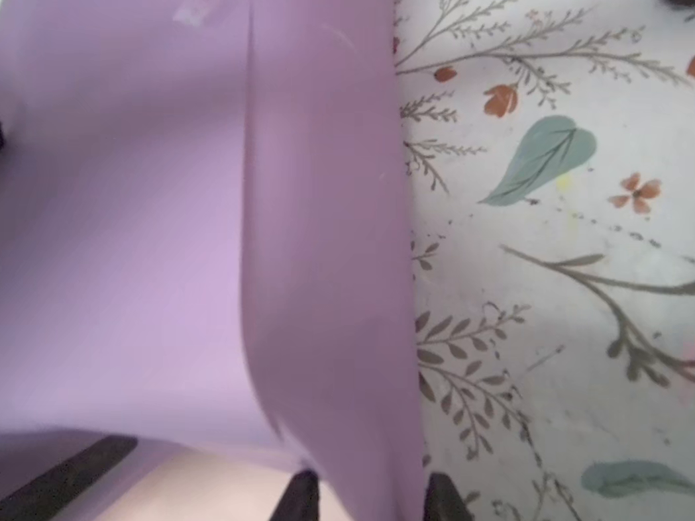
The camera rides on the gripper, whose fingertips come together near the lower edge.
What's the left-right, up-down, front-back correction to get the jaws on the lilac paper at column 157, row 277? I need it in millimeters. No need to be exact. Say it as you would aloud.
Left by thirty-six millimetres; up by fifty-one millimetres; forward by two millimetres.
